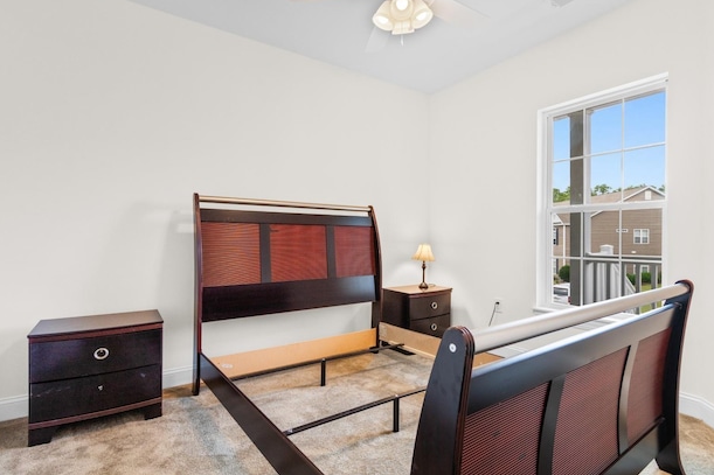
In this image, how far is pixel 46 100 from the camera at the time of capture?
94.8 inches

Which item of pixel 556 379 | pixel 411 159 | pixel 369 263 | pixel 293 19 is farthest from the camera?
pixel 411 159

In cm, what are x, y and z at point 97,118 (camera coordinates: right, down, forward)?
(-176, -81, 256)

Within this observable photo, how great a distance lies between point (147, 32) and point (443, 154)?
288 centimetres

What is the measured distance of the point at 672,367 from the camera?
1.66 meters

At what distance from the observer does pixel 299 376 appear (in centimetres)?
293

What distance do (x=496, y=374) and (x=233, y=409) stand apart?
1485 mm

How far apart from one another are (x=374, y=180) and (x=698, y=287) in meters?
2.66

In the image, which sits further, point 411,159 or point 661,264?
point 411,159

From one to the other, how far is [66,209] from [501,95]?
362 centimetres

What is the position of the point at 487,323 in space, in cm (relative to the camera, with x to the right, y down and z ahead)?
(128, 85, 364)

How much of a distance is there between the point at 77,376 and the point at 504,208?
343 centimetres

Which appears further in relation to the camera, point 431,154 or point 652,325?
point 431,154

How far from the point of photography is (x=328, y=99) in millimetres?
3570

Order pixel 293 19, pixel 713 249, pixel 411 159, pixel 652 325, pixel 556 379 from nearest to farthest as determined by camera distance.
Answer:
pixel 556 379 → pixel 652 325 → pixel 713 249 → pixel 293 19 → pixel 411 159

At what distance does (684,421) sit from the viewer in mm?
2209

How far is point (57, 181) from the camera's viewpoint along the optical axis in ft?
8.00

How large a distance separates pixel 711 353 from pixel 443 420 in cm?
239

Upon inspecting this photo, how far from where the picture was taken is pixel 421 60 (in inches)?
135

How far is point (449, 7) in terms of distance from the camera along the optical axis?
2129mm

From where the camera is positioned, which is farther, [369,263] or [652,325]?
[369,263]

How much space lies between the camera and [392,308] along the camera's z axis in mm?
3641

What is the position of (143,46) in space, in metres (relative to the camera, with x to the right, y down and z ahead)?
(-1.53, -1.38, 2.70)
